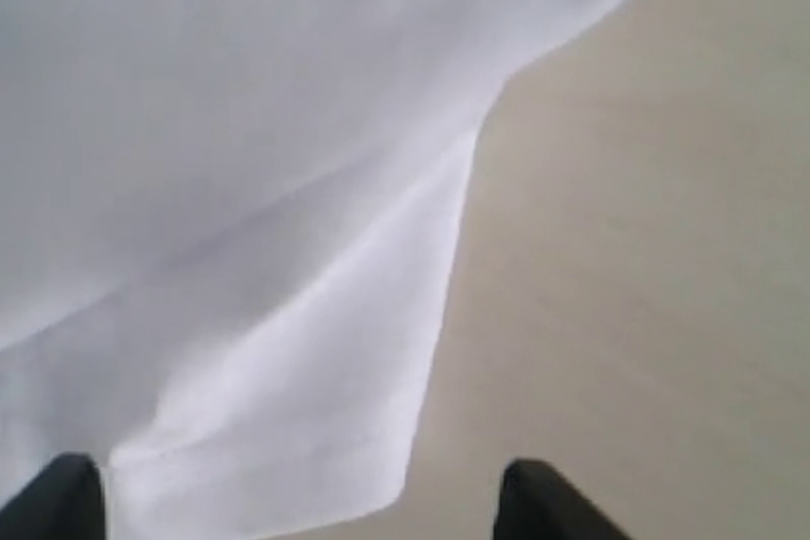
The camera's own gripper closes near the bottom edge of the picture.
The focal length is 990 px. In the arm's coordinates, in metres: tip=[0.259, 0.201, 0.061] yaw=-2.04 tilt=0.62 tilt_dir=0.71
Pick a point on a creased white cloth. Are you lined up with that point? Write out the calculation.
Creased white cloth: at (99, 176)
Going straight down, the gripper lands at: (493, 411)
Gap right in the image ≈ -0.078 m
Gap up in the image ≈ 0.038 m
Image right, in the arm's axes = (cos(yaw), sin(yaw)) = (cos(-2.04), sin(-2.04)) = (-0.452, -0.892)
Image up, in the arm's axes = (-sin(yaw), cos(yaw)) = (0.892, -0.452)
Move = gap right · image right + gap up · image up = -0.078 · (-0.452, -0.892) + 0.038 · (0.892, -0.452) = (0.069, 0.052) m
New position = tip + move = (0.259, 0.201) + (0.069, 0.052) = (0.328, 0.253) m
Distance to move = √(0.069² + 0.052²) = 0.086 m
Lined up (within 0.02 m)? 0.086 ≥ 0.02, so no
